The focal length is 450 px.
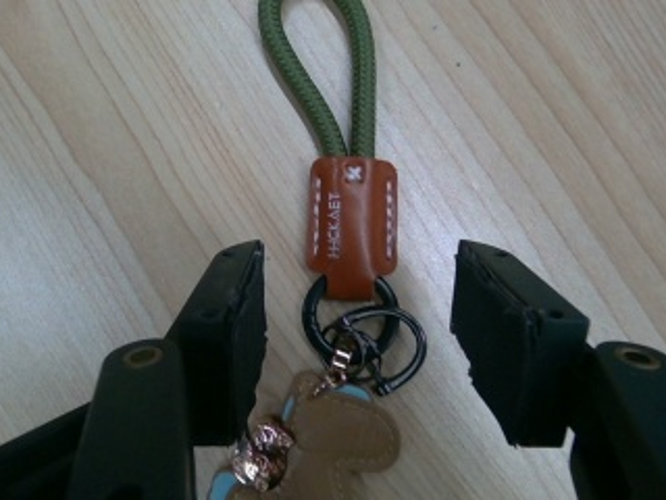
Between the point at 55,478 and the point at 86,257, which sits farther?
the point at 86,257

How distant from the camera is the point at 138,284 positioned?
134 mm

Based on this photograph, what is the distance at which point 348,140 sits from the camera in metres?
0.138

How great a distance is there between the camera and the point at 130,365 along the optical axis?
6.5cm

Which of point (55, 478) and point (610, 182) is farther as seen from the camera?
point (610, 182)

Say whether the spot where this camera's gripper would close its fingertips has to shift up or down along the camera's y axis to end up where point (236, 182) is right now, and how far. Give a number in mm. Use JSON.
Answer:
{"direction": "up", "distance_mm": 27}

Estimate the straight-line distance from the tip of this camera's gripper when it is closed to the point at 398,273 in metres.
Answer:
0.028

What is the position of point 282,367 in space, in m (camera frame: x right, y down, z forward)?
(-0.015, 0.035, 0.134)

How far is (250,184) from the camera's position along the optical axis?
0.450 feet

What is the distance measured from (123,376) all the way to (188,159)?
0.291 feet

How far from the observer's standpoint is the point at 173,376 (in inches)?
2.46

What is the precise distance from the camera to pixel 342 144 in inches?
5.22

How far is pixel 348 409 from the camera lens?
12.7 cm

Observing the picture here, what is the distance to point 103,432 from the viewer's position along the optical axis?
0.053 m

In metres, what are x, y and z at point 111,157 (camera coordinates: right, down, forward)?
(-0.068, -0.028, 0.136)

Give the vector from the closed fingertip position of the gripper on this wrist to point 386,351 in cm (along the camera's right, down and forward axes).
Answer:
(1.0, 2.4, 2.2)

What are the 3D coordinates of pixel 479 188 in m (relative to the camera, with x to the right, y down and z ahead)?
(0.045, -0.019, 0.139)

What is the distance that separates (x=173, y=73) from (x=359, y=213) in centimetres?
7.3

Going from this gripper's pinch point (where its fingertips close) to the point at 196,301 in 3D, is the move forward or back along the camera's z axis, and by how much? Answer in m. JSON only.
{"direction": "back", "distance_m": 0.037}

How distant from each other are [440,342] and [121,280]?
0.097 metres

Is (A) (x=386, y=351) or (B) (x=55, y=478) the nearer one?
(B) (x=55, y=478)

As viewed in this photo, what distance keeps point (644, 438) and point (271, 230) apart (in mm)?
104

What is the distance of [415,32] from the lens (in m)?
0.142

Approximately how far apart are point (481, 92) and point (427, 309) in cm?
6.9

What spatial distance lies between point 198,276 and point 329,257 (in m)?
0.041
